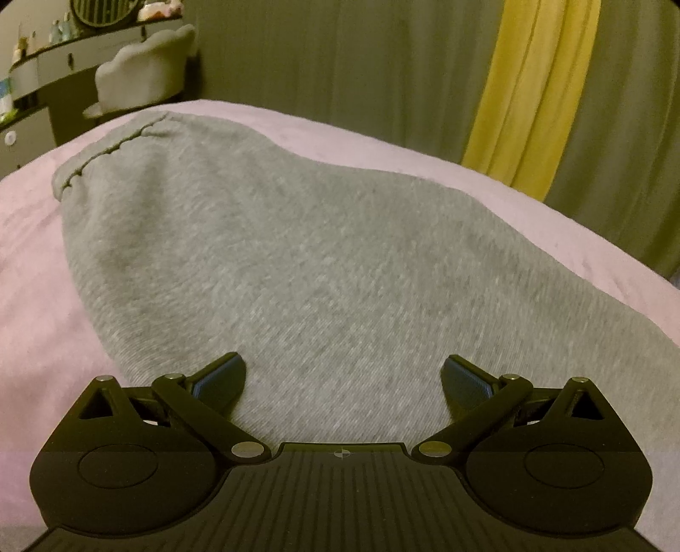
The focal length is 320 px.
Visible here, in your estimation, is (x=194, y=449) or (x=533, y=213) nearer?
(x=194, y=449)

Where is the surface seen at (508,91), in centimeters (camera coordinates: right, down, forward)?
(48.6, -55.2, 71.0)

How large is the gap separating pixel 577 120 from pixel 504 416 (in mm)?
994

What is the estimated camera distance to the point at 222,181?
22.8 cm

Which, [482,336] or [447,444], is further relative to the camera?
[482,336]

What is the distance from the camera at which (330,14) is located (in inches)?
32.26

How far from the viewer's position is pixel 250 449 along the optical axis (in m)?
0.06

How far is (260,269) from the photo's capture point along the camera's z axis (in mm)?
179

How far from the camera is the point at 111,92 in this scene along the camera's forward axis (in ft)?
2.77

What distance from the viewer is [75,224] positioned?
0.516 feet

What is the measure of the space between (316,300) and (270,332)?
31mm

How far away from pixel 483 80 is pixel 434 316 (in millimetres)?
973

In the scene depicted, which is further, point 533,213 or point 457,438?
point 533,213

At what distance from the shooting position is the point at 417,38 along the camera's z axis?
77.3 cm

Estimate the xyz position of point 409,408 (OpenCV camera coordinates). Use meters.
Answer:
(0.030, 0.056, 0.130)

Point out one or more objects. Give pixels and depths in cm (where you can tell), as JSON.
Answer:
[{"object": "chair", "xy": [140, 72], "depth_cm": 84.8}, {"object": "stitched hem", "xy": [106, 149], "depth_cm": 20.2}, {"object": "pink bed", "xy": [34, 263]}, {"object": "dresser", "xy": [26, 119]}]

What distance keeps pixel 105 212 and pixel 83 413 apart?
14.9 cm

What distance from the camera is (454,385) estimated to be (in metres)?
0.12
